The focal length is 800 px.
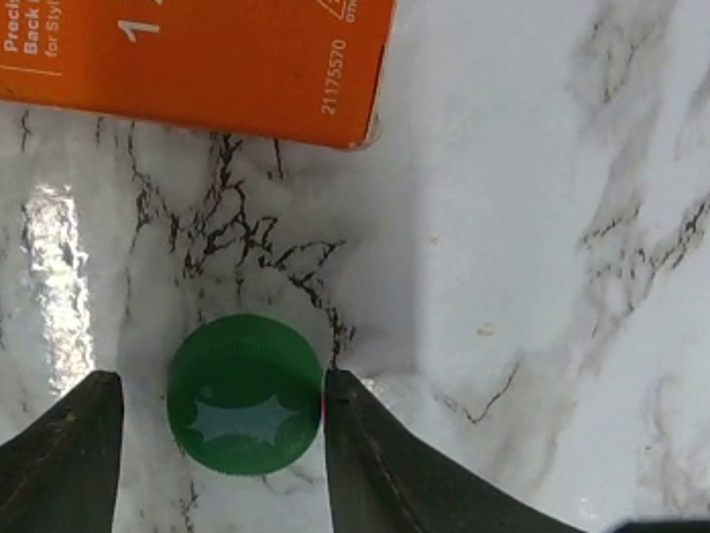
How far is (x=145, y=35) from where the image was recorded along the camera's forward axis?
0.362 ft

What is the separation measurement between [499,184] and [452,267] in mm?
18

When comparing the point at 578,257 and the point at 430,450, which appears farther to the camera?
the point at 578,257

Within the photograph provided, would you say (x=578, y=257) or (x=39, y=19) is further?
(x=578, y=257)

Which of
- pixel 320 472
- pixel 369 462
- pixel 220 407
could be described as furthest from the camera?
pixel 320 472

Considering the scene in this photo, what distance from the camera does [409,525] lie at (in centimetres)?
7.8

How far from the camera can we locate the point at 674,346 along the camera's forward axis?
0.16m

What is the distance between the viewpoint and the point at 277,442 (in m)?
0.14

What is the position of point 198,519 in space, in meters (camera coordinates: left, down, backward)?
(0.034, 0.054, -0.167)

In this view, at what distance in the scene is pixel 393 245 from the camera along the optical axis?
5.93 inches

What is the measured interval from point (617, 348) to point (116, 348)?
9.8 centimetres

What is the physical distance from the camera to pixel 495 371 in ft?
0.53

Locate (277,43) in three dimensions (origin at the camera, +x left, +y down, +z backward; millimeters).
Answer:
(11, -31, -113)

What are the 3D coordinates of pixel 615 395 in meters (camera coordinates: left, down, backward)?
(-0.051, 0.026, -0.166)

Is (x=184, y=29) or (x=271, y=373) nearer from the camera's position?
(x=184, y=29)

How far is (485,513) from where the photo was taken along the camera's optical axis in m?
0.08

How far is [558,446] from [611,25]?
0.08 metres

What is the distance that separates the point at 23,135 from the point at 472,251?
0.278 feet

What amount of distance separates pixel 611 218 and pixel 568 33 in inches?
1.36

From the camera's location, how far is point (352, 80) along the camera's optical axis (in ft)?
0.38

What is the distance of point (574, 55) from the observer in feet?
0.47

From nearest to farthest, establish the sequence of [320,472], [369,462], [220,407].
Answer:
[369,462], [220,407], [320,472]

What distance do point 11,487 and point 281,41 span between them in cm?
6.9
